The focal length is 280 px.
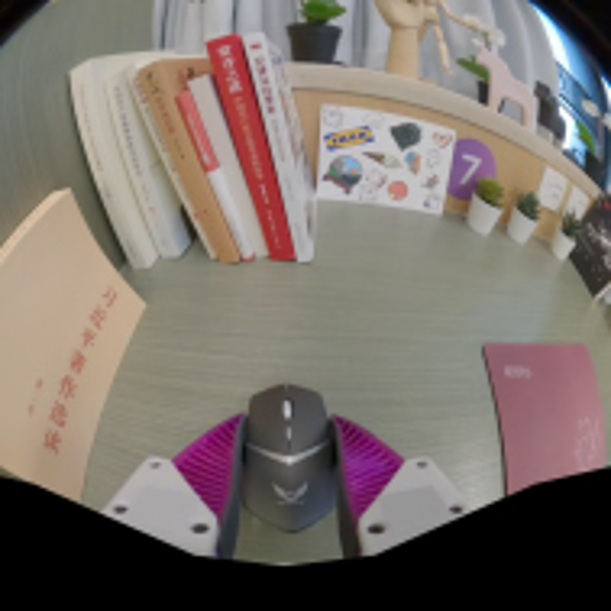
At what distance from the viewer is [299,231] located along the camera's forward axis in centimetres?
28.3

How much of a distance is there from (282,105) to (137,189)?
0.167 meters

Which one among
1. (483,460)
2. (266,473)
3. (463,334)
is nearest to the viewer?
(266,473)

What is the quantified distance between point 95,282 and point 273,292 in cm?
17.5

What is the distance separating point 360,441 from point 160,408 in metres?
0.163

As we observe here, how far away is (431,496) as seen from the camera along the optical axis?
0.238 ft

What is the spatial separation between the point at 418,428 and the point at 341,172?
1.158ft

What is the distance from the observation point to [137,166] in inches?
8.57

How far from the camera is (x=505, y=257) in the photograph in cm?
36.4

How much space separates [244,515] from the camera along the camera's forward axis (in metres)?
0.151

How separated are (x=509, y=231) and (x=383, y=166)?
0.278 meters

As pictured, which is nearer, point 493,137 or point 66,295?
point 66,295

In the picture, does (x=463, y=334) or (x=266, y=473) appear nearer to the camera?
(x=266, y=473)

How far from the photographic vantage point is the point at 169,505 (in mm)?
66

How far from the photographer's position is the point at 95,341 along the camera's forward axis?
0.193 m

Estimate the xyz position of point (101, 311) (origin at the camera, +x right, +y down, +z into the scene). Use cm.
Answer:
(-18.0, 0.5, 20.4)

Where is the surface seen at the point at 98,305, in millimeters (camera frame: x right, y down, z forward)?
(-182, -1, 201)

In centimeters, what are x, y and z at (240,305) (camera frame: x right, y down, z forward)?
(-6.3, 0.0, 27.3)

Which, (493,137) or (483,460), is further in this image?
(493,137)

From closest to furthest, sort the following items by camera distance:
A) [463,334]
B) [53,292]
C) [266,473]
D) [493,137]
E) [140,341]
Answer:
[266,473], [53,292], [140,341], [463,334], [493,137]

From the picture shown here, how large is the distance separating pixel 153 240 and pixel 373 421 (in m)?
0.298

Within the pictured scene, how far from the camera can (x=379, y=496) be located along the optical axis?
7.8cm

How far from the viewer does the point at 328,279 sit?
301mm
